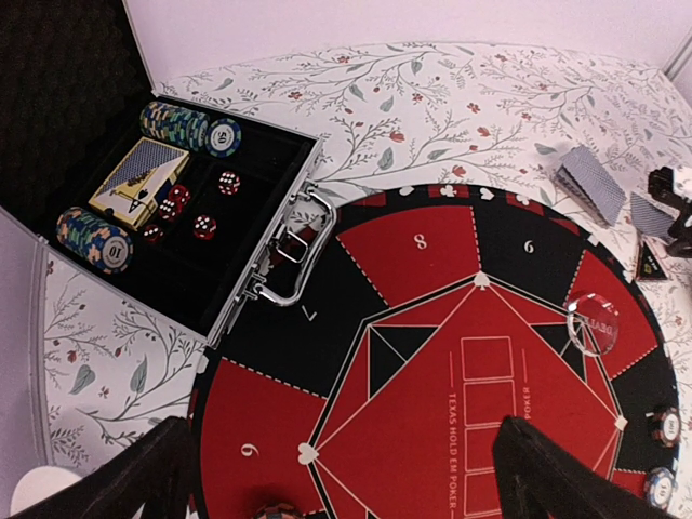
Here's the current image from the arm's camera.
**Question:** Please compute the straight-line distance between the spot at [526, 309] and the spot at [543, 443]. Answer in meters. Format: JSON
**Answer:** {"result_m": 0.253}

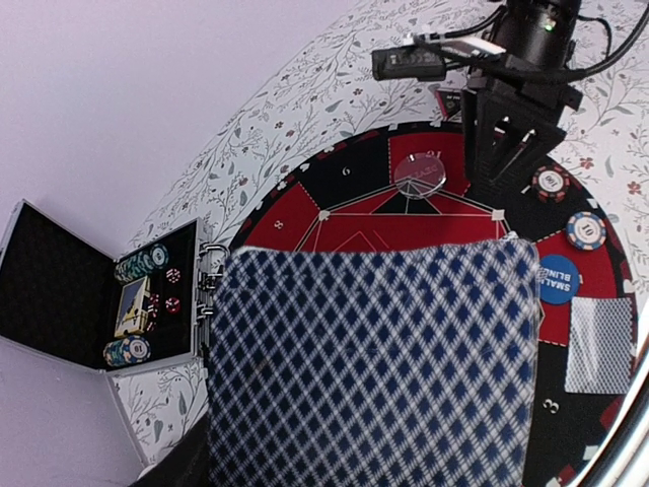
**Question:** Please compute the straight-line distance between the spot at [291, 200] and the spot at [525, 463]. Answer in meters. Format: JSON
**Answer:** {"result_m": 0.400}

